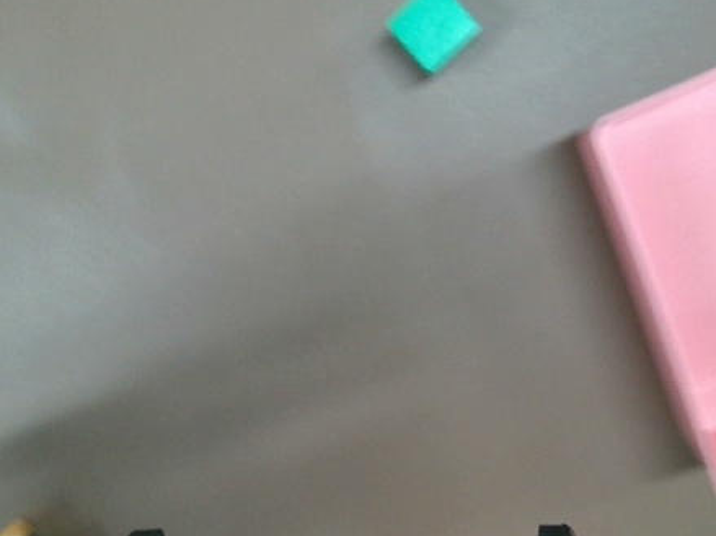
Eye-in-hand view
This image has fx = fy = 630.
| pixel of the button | button not found |
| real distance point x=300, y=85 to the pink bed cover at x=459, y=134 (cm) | not in the image |
